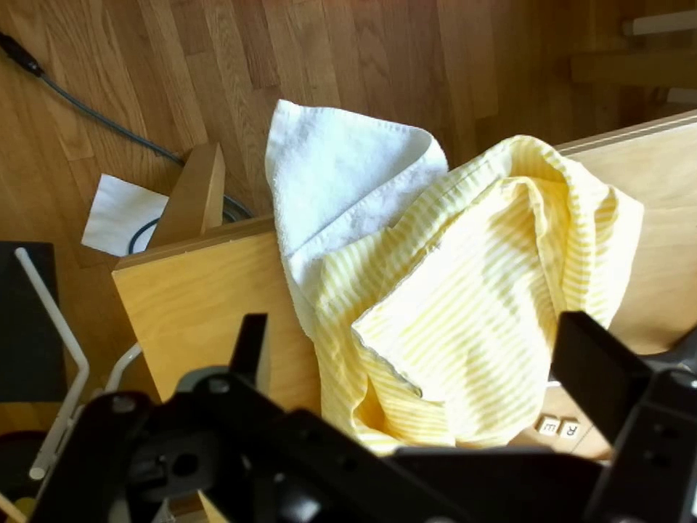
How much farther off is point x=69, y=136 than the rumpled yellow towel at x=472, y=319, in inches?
23.5 inches
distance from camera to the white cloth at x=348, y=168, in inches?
16.4 inches
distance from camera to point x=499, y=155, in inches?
15.7 inches
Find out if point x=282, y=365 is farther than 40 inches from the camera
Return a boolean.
False
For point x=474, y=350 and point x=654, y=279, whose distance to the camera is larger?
Point x=654, y=279
